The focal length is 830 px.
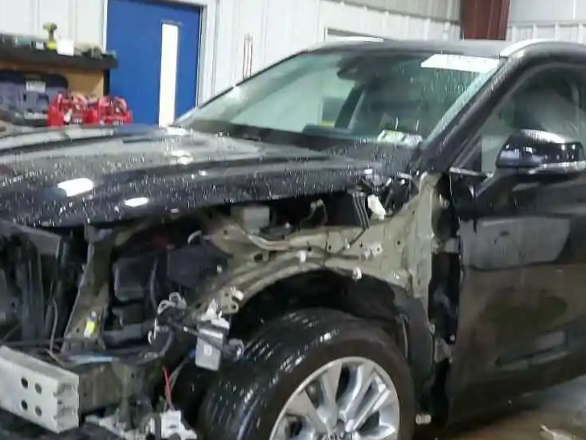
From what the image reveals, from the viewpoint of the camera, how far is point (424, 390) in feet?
9.32

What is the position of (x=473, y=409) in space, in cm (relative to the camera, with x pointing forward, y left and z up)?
(295, -65, -68)

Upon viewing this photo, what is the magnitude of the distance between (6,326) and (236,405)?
712 millimetres

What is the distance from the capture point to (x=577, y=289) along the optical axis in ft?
10.4

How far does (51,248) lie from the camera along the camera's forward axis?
234 cm

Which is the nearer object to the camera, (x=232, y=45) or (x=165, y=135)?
(x=165, y=135)

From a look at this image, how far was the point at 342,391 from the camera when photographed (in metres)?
2.51

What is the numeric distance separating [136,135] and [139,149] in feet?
1.23

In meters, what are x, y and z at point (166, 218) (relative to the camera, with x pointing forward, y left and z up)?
(2.25, 0.33, 0.00)

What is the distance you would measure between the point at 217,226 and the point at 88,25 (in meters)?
5.38

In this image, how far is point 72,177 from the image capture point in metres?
2.20

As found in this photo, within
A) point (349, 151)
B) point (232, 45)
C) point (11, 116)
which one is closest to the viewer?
point (349, 151)

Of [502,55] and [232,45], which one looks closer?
[502,55]

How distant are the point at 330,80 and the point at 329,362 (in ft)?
4.62

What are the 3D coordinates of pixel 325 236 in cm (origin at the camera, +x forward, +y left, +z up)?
(244, -9, -5)

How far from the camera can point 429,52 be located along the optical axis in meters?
3.24

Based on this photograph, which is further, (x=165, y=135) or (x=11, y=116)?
(x=11, y=116)

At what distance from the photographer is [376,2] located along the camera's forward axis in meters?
9.13

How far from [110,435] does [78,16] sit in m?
5.66

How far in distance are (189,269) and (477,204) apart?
100 cm

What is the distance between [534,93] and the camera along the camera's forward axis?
306 cm

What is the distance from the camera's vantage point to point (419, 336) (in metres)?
2.71

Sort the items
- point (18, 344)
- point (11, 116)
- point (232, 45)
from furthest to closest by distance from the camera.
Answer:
point (232, 45)
point (11, 116)
point (18, 344)
